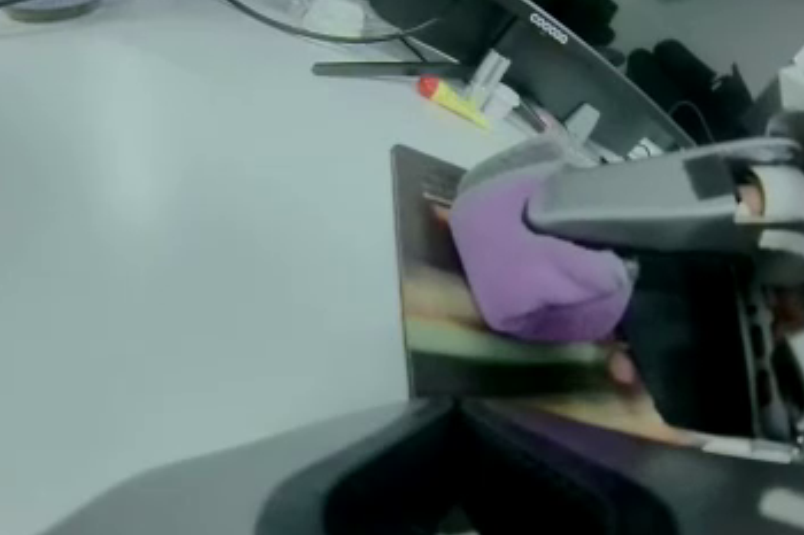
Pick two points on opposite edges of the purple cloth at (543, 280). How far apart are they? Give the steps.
Real size ≈ 9.0 cm
Opposite edges: (463, 192), (597, 338)
Size in the image = √((597 − 463)² + (338 − 192)²) = 198 px
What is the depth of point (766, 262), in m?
0.10
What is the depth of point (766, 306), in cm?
11.4
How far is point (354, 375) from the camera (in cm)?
10.8
